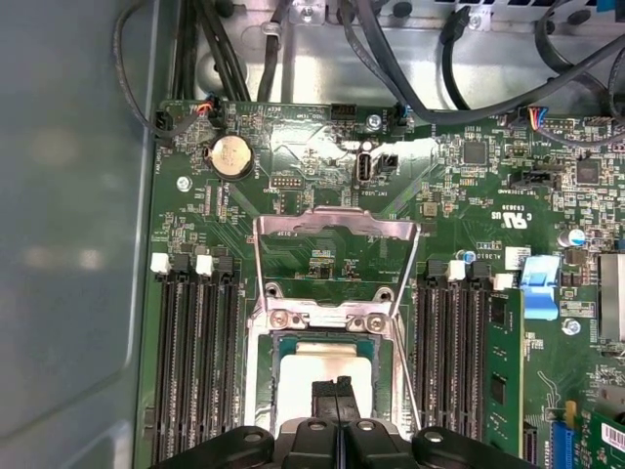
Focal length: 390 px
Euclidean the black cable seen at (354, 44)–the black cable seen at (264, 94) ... 8 centimetres.
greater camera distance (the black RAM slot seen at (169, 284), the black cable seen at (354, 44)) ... The black RAM slot.
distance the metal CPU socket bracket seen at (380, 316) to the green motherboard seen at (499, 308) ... 5 centimetres.
